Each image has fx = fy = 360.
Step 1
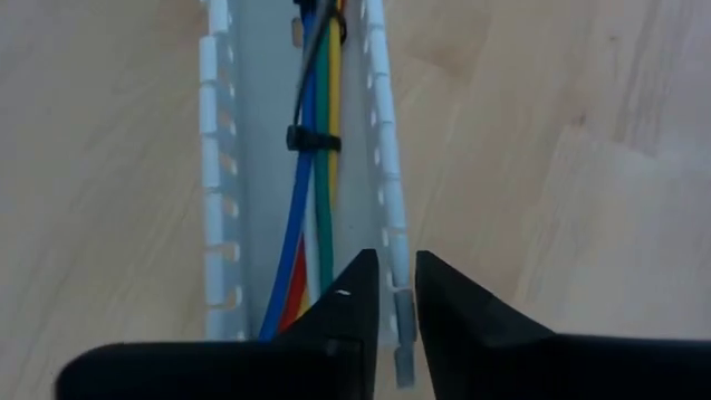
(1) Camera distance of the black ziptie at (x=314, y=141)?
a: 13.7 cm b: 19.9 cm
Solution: a: 13.7 cm
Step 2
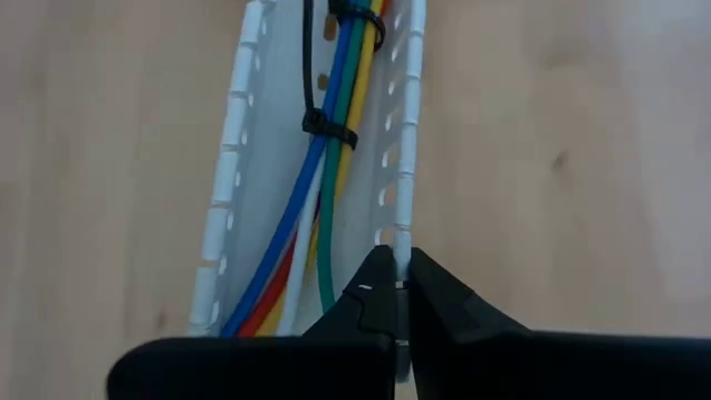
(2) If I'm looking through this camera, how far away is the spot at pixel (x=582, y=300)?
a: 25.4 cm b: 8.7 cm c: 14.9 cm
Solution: c: 14.9 cm
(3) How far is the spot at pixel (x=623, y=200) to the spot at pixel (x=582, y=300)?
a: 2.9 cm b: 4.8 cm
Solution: b: 4.8 cm
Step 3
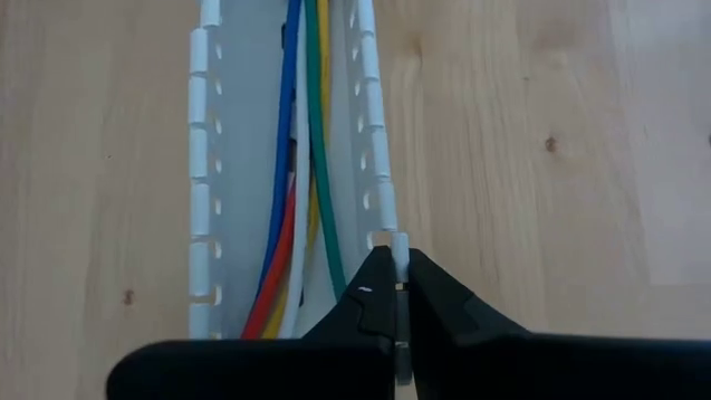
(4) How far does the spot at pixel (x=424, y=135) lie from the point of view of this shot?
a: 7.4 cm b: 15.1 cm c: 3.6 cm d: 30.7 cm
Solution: b: 15.1 cm
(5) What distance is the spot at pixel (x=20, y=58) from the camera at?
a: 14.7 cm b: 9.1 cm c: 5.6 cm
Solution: a: 14.7 cm
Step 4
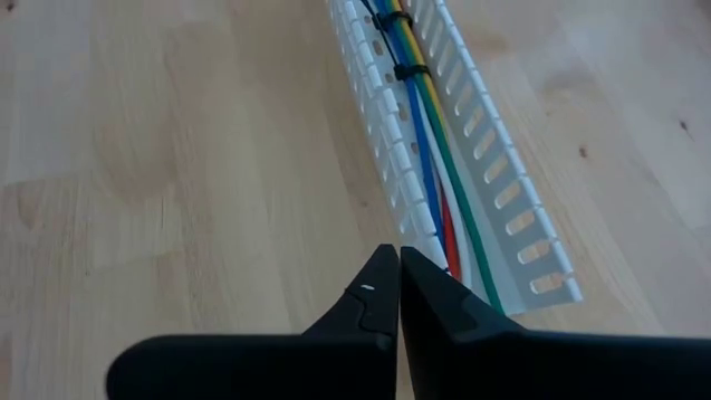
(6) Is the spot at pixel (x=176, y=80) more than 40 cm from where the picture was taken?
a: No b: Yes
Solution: a: No
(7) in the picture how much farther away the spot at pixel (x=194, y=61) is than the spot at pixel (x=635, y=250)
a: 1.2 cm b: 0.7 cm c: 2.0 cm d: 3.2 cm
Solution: d: 3.2 cm
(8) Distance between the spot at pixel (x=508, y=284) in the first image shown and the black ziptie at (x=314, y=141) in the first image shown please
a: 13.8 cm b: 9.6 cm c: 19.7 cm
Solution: b: 9.6 cm
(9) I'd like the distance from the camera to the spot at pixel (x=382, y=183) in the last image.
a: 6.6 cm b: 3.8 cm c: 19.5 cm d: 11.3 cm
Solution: c: 19.5 cm
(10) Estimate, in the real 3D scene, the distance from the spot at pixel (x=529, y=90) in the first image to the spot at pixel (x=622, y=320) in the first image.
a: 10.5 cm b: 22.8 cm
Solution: a: 10.5 cm
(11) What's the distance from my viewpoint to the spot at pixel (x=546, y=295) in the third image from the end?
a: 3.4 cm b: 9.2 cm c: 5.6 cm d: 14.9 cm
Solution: d: 14.9 cm
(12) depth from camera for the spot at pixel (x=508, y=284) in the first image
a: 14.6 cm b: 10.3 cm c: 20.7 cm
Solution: a: 14.6 cm
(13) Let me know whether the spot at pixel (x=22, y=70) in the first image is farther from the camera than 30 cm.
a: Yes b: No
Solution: b: No
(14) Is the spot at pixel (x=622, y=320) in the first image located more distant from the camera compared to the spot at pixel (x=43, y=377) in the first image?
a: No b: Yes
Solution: b: Yes
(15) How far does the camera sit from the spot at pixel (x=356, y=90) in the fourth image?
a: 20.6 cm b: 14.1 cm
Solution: a: 20.6 cm
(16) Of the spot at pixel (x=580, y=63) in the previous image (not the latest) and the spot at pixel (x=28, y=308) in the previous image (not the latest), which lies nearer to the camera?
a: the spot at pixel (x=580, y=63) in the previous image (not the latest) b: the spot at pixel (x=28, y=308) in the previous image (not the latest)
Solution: b: the spot at pixel (x=28, y=308) in the previous image (not the latest)
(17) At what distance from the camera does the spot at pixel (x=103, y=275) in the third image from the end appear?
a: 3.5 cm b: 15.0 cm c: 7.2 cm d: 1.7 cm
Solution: b: 15.0 cm
